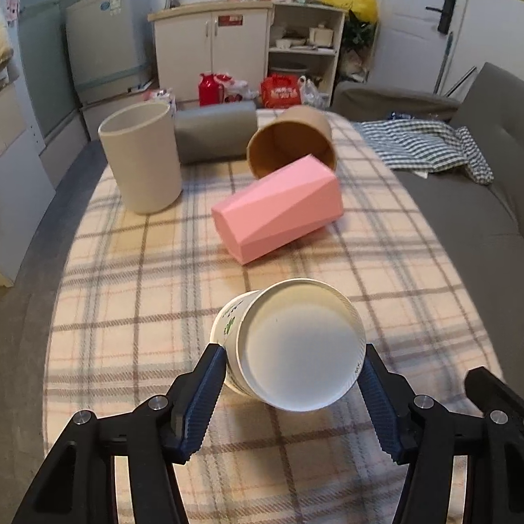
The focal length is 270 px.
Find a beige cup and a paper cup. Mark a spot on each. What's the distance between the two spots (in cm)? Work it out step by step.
Beige cup: at (300, 131), depth ~ 27.0 cm
Paper cup: at (293, 339), depth ~ 10.1 cm
Difference in the image plane ~ 18.7 cm
Depth difference = 27.0 - 10.1 = 16.9 cm
Straight-line distance = sqrt(difference in the image plane**2 + depth difference**2) = sqrt(18.7**2 + 16.9**2) = 25.2 cm
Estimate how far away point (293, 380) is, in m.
0.10
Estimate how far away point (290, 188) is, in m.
0.20
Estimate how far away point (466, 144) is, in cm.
77.5
